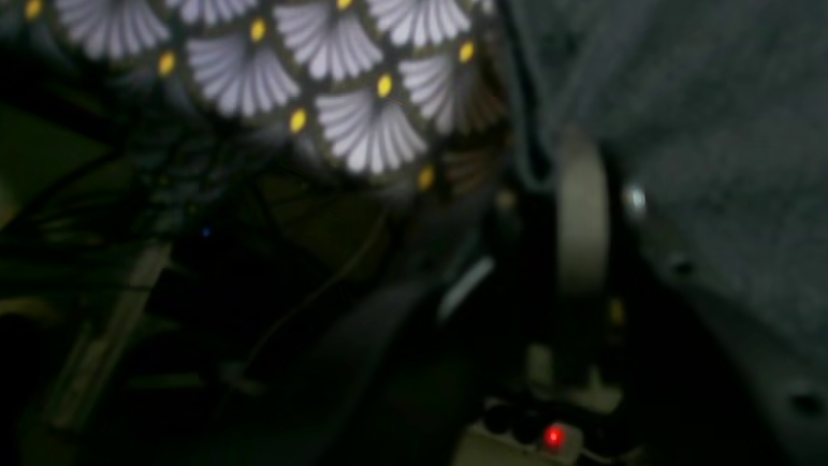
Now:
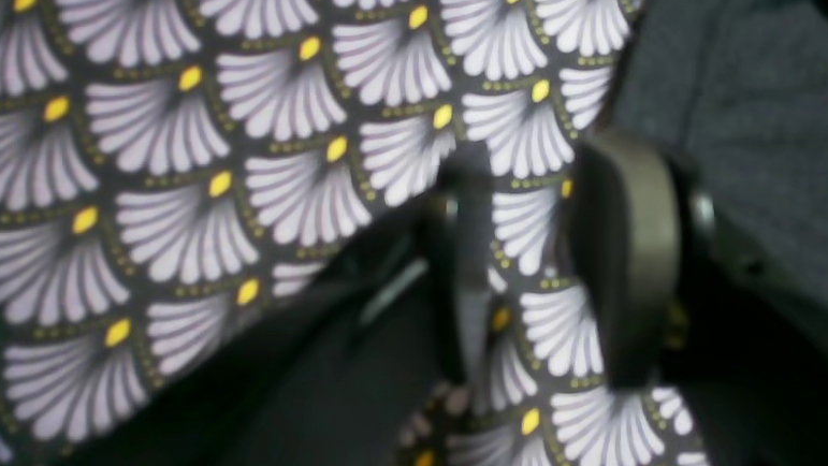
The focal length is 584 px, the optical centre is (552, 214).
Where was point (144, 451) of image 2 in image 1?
on the gripper
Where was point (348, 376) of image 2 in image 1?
on the gripper
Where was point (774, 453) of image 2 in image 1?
on the gripper
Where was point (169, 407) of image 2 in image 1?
on the gripper
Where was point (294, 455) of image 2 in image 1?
on the gripper
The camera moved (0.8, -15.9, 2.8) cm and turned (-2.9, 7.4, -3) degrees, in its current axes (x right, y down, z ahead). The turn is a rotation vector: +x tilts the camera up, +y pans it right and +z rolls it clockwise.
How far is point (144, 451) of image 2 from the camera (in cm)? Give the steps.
Same point in image 1: it moves with the camera, so can't triangulate
Estimated depth ≈ 5.3 cm
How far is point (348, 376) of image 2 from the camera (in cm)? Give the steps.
Same point in image 1: it moves with the camera, so can't triangulate
Estimated depth ≈ 7.3 cm
